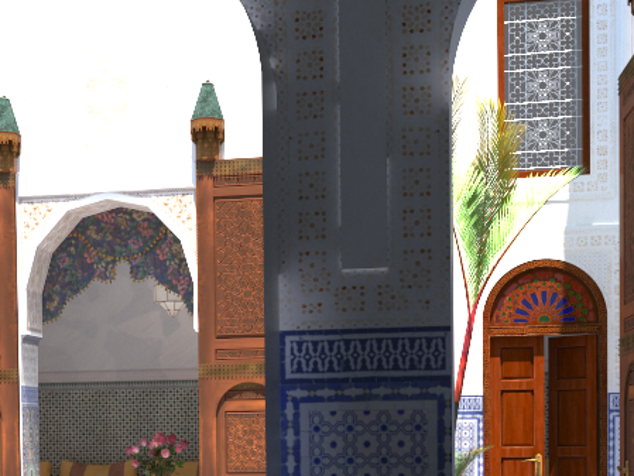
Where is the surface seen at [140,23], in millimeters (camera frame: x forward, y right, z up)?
(7315, -1009, 1195)

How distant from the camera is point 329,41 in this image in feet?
7.59

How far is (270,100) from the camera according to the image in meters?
2.25

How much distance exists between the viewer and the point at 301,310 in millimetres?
2248

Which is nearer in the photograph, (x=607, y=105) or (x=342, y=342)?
(x=342, y=342)

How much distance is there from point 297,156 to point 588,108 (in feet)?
15.9

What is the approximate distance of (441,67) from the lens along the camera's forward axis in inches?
89.6

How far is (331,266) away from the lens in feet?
7.39

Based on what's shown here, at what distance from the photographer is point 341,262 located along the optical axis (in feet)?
7.39

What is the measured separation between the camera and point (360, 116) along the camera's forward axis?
228 centimetres

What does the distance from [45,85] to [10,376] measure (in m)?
1.69

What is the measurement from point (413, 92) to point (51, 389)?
766cm

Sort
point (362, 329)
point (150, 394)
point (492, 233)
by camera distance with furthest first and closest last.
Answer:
point (150, 394) → point (492, 233) → point (362, 329)

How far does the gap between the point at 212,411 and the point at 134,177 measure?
4.64 ft

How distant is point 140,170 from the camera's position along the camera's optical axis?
7178 millimetres

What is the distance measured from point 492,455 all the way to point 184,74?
2.74 metres

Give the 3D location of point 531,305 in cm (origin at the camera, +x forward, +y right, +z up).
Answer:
(680, 115, -37)

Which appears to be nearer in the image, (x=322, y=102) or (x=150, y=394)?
(x=322, y=102)

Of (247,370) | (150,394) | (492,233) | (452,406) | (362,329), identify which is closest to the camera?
(452,406)

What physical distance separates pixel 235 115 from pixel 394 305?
198 inches

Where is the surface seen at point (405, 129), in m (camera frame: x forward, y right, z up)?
(2.27, 0.15, 0.19)

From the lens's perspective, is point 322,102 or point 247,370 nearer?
point 322,102

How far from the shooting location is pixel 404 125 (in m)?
2.27
